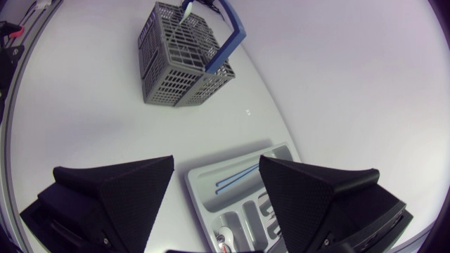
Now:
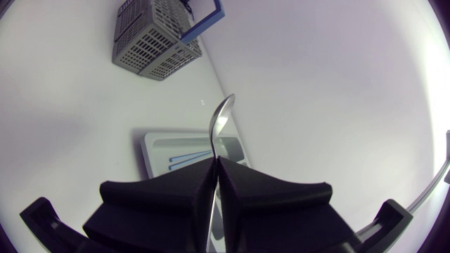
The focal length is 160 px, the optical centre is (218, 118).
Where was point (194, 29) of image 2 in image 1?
[219, 55]
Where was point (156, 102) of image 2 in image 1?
[198, 129]
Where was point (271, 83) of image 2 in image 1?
[316, 77]
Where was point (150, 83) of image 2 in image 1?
[189, 111]
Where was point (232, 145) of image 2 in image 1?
[281, 153]
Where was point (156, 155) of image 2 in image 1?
[201, 185]
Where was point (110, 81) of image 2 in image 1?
[146, 124]
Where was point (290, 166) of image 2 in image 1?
[342, 165]
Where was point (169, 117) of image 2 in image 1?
[213, 140]
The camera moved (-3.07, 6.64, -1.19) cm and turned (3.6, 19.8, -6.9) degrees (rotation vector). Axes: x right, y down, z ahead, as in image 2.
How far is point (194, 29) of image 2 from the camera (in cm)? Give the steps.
Match in image 1: (219, 55)
Lens distortion: too large to triangulate
Depth by eye ≈ 23.5 cm
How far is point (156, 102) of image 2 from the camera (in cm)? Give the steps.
Match in image 1: (198, 129)
Lens distortion: small
With the camera's turn undone = (198, 129) rotated by (-3.6, -19.8, 6.9) degrees = (134, 135)
Disparity in y = 135 − 102 = 33 px
Pixels from centre = 135 − 118 = 17 px
Depth = (focal length × move down − pixels from centre × move ahead) / disparity = (160 × 6.64 − 17 × (-1.19)) / 33 = (1062.4 − (-20.23)) / 33 = 1082.63 / 33 = 32.8 cm
